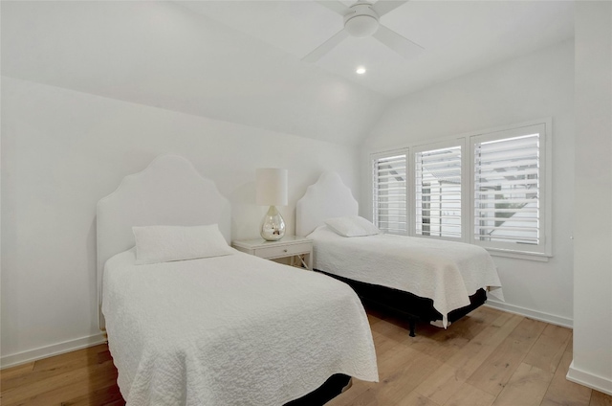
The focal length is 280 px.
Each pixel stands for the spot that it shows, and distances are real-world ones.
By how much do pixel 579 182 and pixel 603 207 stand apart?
0.19 meters

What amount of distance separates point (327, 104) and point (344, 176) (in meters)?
1.16

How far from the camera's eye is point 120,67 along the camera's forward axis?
2197mm

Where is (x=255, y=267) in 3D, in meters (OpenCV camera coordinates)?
(-0.33, 0.43, 1.83)

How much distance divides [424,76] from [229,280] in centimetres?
316

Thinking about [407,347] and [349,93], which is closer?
[407,347]

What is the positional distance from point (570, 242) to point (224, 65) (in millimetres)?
3562

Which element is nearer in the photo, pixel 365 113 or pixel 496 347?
pixel 496 347

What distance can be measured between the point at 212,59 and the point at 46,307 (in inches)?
93.0

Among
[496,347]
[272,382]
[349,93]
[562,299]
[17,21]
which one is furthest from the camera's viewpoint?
[349,93]

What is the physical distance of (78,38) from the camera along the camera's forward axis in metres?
1.96

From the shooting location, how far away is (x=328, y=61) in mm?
2891

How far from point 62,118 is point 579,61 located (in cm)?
364

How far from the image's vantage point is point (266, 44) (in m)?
2.52

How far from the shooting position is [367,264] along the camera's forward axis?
2682 millimetres

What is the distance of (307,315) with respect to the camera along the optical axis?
1.25 m

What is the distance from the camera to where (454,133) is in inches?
132

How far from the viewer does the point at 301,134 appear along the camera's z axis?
12.0 ft

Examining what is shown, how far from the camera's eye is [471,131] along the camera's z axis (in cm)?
319

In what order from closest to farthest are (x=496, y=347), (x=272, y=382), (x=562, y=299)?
(x=272, y=382)
(x=496, y=347)
(x=562, y=299)

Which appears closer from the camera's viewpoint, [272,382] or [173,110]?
[272,382]

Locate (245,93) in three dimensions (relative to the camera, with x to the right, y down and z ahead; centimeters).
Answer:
(-63, -113, 286)

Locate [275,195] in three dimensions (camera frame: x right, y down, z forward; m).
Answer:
(-0.32, -0.08, 2.93)
